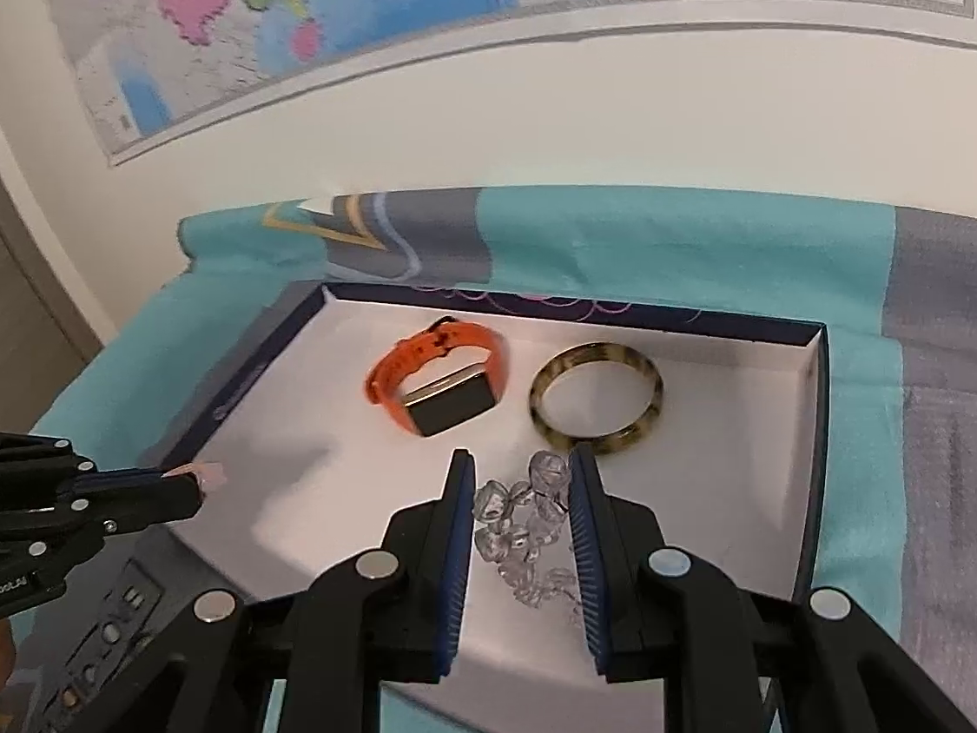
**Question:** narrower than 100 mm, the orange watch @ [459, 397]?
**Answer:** yes

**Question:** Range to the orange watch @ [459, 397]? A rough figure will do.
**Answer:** 244 mm

